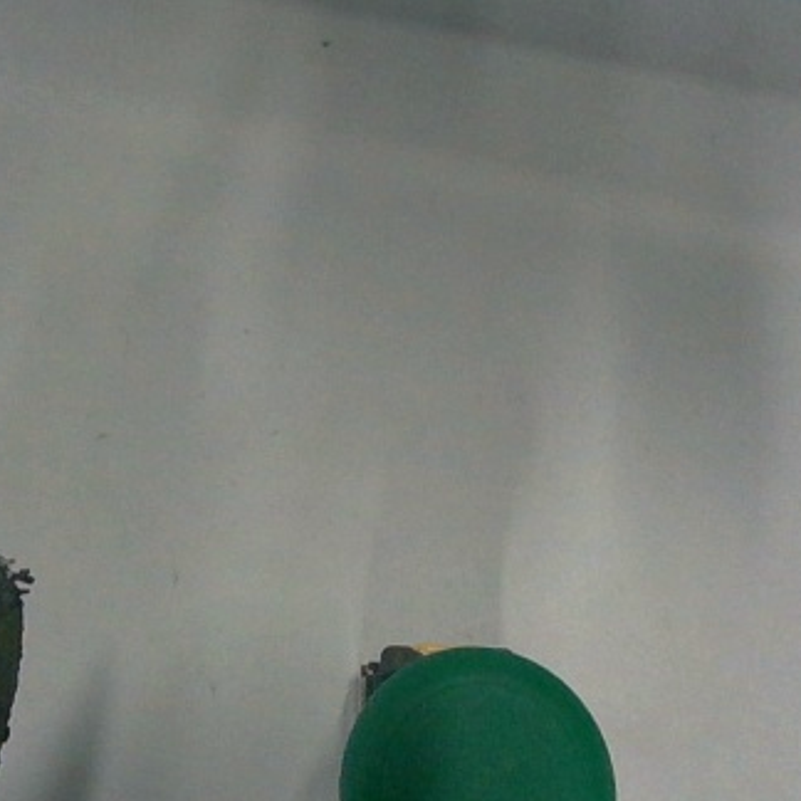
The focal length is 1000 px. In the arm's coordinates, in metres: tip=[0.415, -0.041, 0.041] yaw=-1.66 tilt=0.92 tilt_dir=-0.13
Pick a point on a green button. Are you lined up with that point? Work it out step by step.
Green button: at (478, 792)
Going straight down, the gripper lands at: (391, 657)
Error right in the image ≈ 0.012 m
Error up in the image ≈ -0.017 m
Image right, in the arm's axes = (cos(yaw), sin(yaw)) = (cos(-1.66), sin(-1.66)) = (-0.089, -0.996)
Image up, in the arm's axes = (-sin(yaw), cos(yaw)) = (0.996, -0.089)
Move = error right * image right + error up * image up = 0.012 * (-0.089, -0.996) + (-0.017) * (0.996, -0.089) = (-0.018, -0.010) m
New position = tip + move = (0.415, -0.041) + (-0.018, -0.010) = (0.397, -0.051) m
Distance to move = sqrt((-0.018)^2 + (-0.010)^2) = 0.021 m
Lined up (within 0.02 m)? 0.021 >= 0.02, so no
